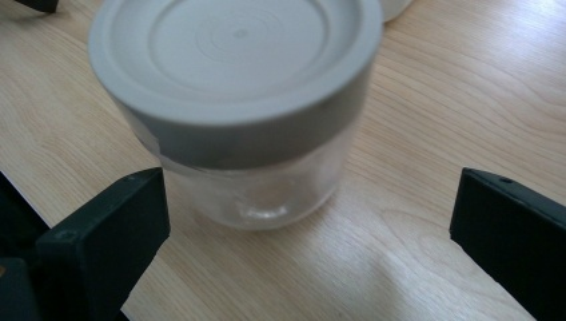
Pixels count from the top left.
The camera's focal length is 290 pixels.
From this vantage point, how far off is the surface at (461, 280) in meters? Round it. Tell me briefly. Looks like 0.12 m.
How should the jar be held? Gently but firmly, around its sides
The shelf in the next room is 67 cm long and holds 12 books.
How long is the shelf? 67 cm
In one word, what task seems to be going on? Grasping
Does the jar near (240, 113) appear closer to the camera than the surface at (530, 18) in this picture? Yes
From this vantage point, how far off is the surface at (522, 250) in meters? Round it. Tell me briefly. Close to 0.07 m.
Depth-wise, which is further back, the surface at (204, 264) or the surface at (204, 167)? Answer in a sentence. I think the surface at (204, 264).
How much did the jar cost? I can't tell the jar's price from a photo.
